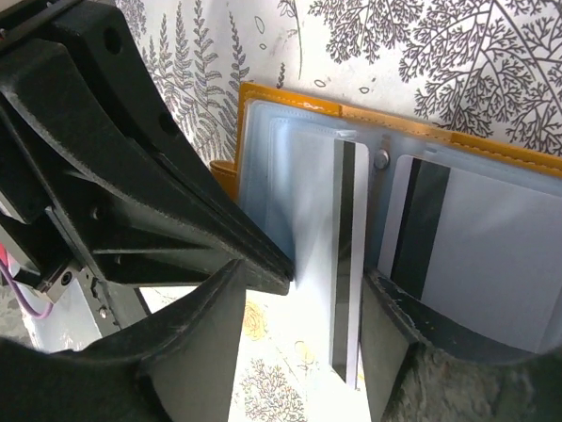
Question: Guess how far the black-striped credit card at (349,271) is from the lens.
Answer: 146 mm.

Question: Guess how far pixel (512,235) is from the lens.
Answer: 105 mm.

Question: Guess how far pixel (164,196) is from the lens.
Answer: 144 mm.

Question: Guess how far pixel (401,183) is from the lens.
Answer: 127 mm.

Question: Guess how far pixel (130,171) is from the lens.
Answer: 138 mm.

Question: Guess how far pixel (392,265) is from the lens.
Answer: 135 mm.

